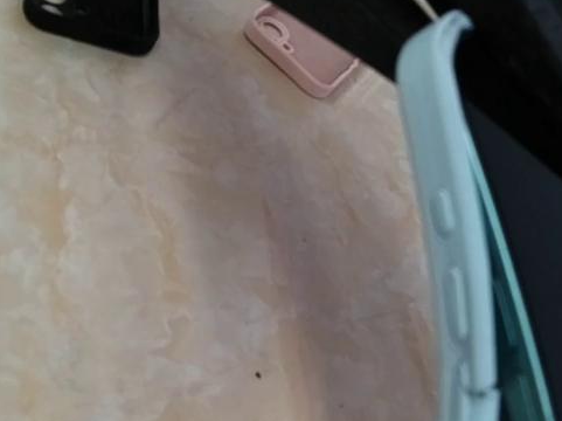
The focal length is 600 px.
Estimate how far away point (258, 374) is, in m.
0.25
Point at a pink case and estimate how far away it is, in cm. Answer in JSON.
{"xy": [314, 63], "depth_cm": 40.8}
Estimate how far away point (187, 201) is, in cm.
28.0
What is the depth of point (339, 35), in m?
0.11
